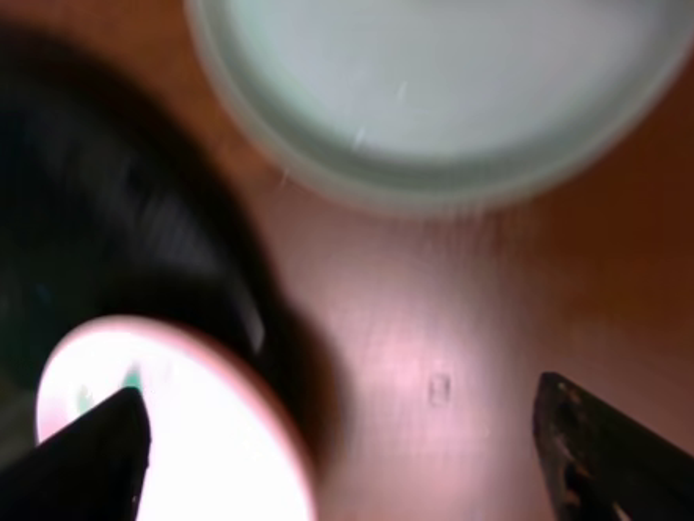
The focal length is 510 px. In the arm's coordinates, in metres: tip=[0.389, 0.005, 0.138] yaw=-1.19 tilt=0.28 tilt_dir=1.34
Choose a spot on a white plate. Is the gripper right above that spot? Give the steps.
White plate: pixel (437, 79)
Spot straight below the gripper: (402, 228)
Offset right in the image ≈ 0.012 m
Offset up in the image ≈ 0.065 m
Image right, in the arm's axes = (cos(yaw), sin(yaw)) = (cos(-1.19), sin(-1.19)) = (0.372, -0.928)
Image up, in the arm's axes = (-sin(yaw), cos(yaw)) = (0.928, 0.372)
Move = offset right × image right + offset up × image up = 0.012 × (0.372, -0.928) + 0.065 × (0.928, 0.372) = (0.065, 0.013) m
Target = tip + move = (0.389, 0.005) + (0.065, 0.013) = (0.454, 0.018) m
Distance to move = √(0.065² + 0.013²) = 0.066 m
Lined up (within 0.02 m)? 0.066 ≥ 0.02, so no
